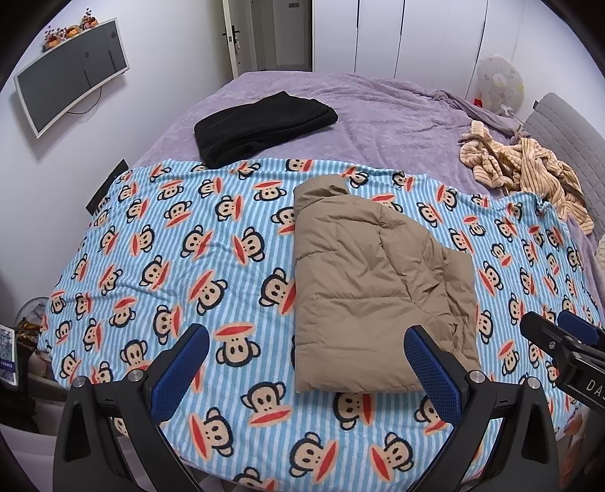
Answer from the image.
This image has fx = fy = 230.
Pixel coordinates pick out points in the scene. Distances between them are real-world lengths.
How much distance lies between pixel column 151, row 359 and pixel column 259, row 274, point to point?
Answer:
0.270 metres.
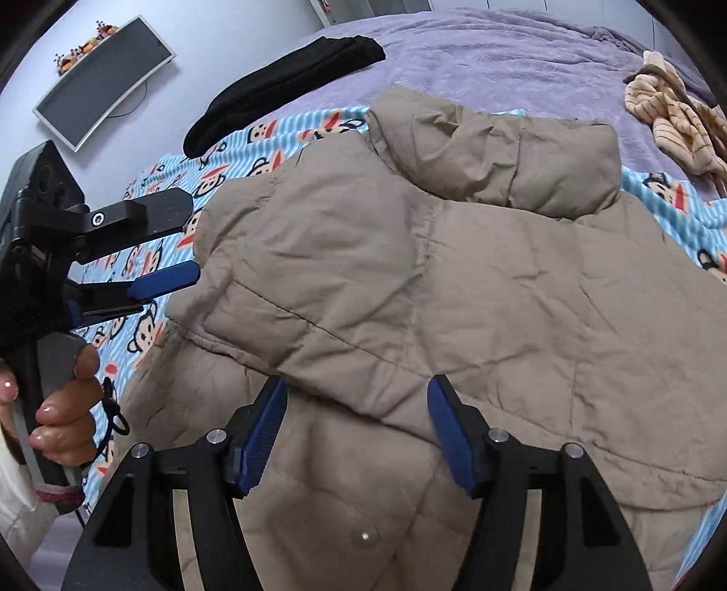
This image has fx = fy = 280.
How much distance lies between pixel column 520, row 212 and pixel column 293, row 392, point to point?
Answer:
0.201 metres.
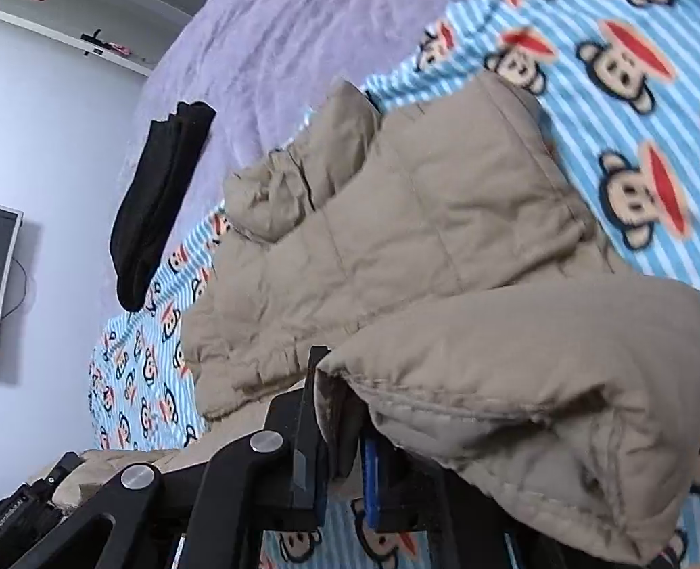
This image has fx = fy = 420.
How much distance lies between pixel column 211, row 394 and pixel column 237, row 189, point to point?
Answer:
0.276 metres.
